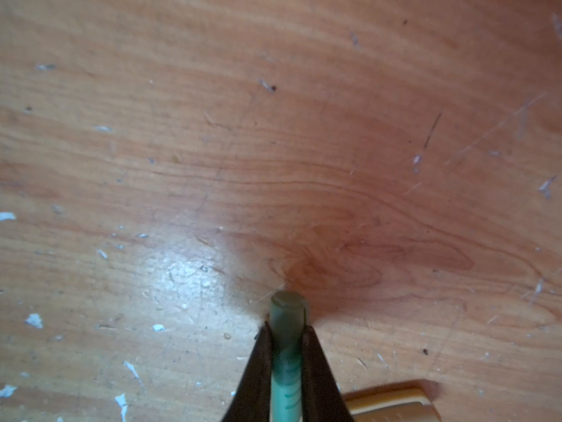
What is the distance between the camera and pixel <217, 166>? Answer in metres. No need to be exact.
~0.08 meters.
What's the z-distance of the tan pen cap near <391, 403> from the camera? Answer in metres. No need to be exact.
~0.11 meters.
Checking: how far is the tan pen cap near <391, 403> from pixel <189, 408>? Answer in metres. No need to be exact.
~0.10 meters.
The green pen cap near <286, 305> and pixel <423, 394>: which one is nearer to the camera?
The green pen cap near <286, 305>.
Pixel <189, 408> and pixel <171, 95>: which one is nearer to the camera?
Pixel <171, 95>.
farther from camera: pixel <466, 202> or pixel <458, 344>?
Pixel <458, 344>.
